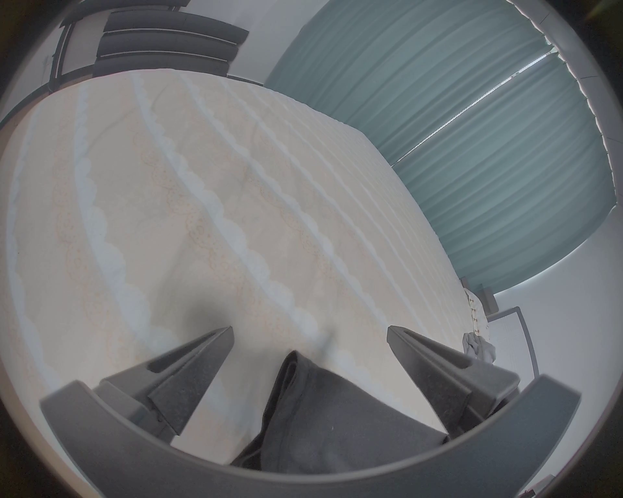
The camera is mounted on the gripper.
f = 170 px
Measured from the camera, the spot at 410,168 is 122.7cm away.
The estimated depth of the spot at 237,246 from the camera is 11.7cm.
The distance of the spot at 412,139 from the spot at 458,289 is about 119.5cm.
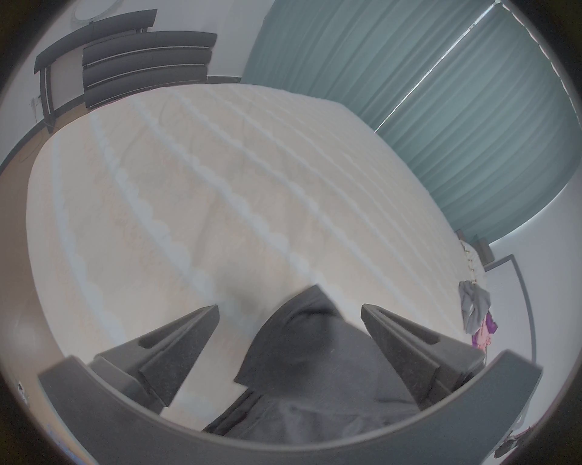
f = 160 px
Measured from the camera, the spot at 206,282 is 11.4cm away.
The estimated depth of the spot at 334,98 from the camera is 118.1cm.
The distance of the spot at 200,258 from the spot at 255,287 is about 5.3cm.
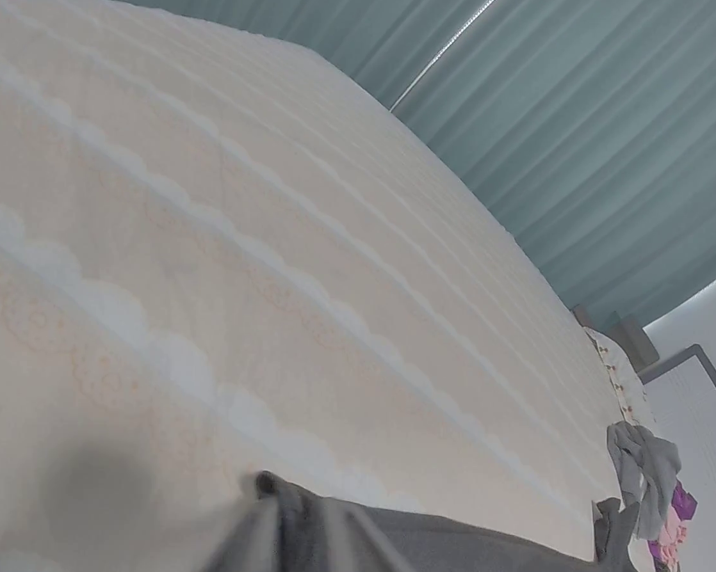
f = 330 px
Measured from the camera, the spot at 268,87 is 36.5cm away.
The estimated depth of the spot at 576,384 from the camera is 54.9cm.
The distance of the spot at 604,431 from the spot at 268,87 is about 80.8cm.
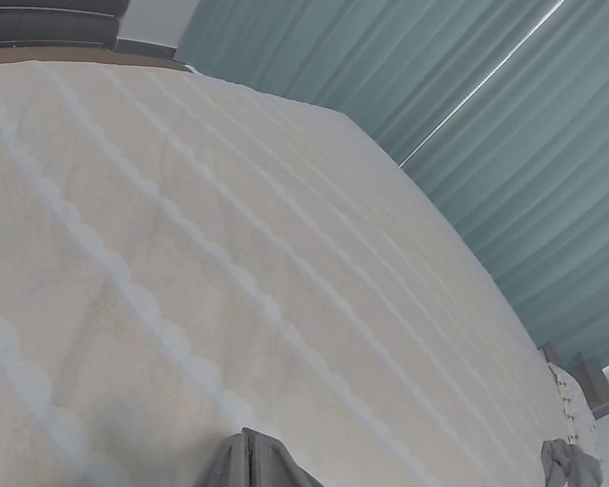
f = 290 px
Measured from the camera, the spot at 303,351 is 21.5cm away.
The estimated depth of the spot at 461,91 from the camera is 132.0cm.
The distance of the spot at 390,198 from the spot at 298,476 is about 69.2cm.
